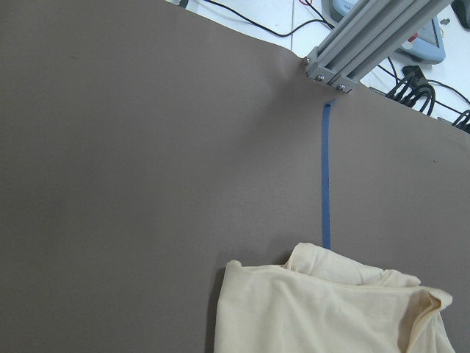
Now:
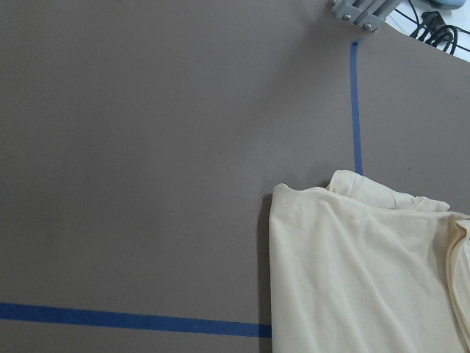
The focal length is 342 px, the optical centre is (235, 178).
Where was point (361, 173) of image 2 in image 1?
[328, 245]
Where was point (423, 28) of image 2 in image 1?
[403, 83]
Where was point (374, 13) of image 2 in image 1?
[348, 75]
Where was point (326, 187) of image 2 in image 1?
[284, 263]
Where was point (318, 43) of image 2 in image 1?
[288, 104]
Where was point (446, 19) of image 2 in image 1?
[427, 73]
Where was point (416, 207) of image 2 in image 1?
[385, 282]
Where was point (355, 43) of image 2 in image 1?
[328, 105]
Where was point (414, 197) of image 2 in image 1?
[383, 270]
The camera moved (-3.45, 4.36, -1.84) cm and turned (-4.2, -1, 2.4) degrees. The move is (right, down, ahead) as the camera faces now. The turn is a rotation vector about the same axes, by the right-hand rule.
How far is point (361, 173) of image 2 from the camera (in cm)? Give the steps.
Match in image 1: (328, 245)
Lens distortion: small
Without the rotation = (328, 245) rotated by (4.2, 1, -2.4) degrees = (336, 216)
Disparity in y = 216 − 173 = 43 px
Pixels from centre = 216 − 178 = 38 px
Depth = (focal length × move down − pixels from centre × move ahead) ÷ disparity = (342 × 4.36 − 38 × (-1.84)) ÷ 43 = (1491.12 − (-69.92)) ÷ 43 = 1561.04 ÷ 43 = 36.3 cm
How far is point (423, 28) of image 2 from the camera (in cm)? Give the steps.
Match in image 1: (403, 83)
Lens distortion: small
Without the rotation = (403, 83) rotated by (4.2, 1, -2.4) degrees = (410, 47)
Disparity in y = 47 − 28 = 19 px
Pixels from centre = 47 − 178 = -131 px
Depth = (focal length × move down − pixels from centre × move ahead) ÷ disparity = (342 × 4.36 − (-131) × (-1.84)) ÷ 19 = (1491.12 − 241.04) ÷ 19 = 1250.08 ÷ 19 = 65.8 cm
